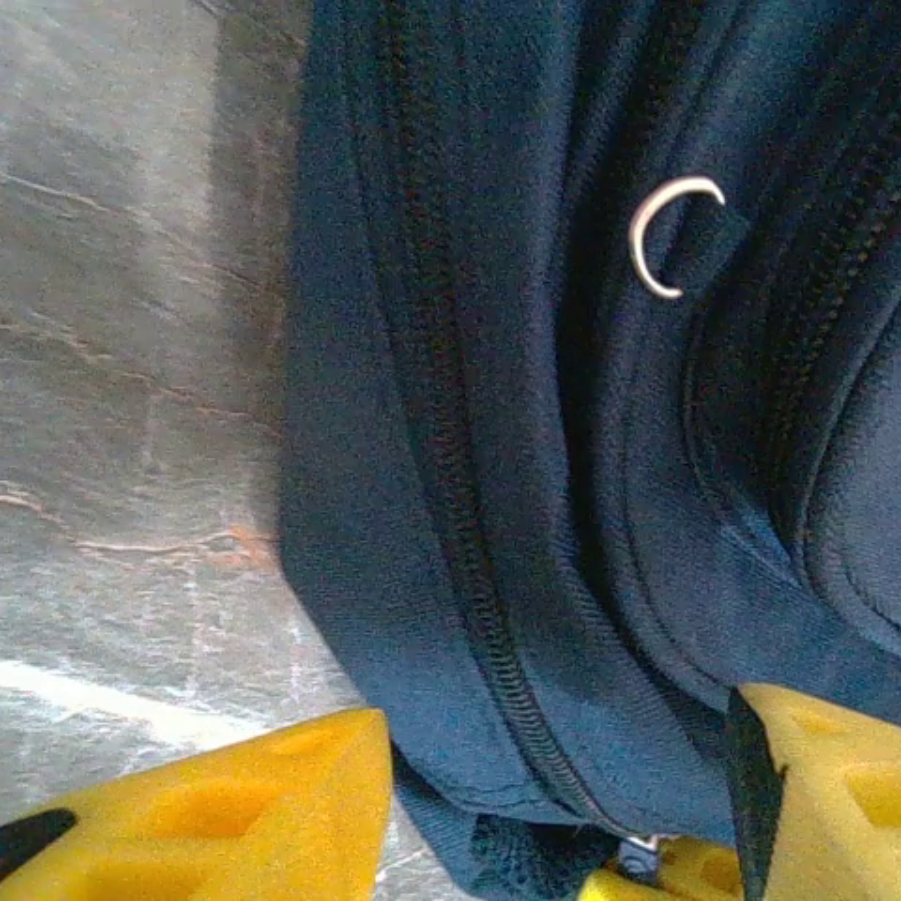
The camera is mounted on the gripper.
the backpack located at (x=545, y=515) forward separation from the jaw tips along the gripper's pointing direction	2.9 cm.
